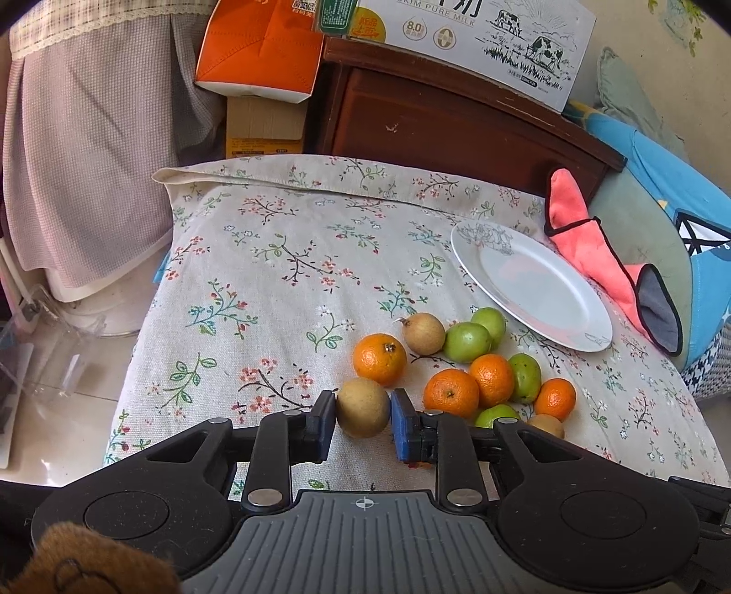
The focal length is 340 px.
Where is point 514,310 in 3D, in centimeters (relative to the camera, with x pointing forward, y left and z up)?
(25.6, -11.9, 0.4)

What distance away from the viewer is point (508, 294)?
0.295 metres

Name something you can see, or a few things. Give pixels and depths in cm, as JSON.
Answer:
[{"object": "round brown fruit", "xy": [364, 411], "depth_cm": 14.0}]

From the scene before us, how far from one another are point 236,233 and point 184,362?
0.132 metres

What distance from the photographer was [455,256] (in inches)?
12.76

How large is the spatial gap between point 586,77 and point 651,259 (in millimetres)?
526

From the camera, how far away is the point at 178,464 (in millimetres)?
67

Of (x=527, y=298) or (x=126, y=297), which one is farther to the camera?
(x=126, y=297)

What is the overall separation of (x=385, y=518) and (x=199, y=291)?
0.208 metres

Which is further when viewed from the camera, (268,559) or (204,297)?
(204,297)

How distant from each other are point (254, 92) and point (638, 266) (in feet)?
1.973

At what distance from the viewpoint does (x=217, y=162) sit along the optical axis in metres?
0.328

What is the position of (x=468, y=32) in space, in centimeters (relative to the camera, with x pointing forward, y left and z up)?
(31.1, -13.1, 36.5)

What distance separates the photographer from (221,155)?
0.493 metres

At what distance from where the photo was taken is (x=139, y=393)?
155 millimetres

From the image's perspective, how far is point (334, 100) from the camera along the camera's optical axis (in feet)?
1.113

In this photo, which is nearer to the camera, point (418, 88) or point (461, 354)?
point (461, 354)

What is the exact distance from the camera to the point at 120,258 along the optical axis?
42.2 cm
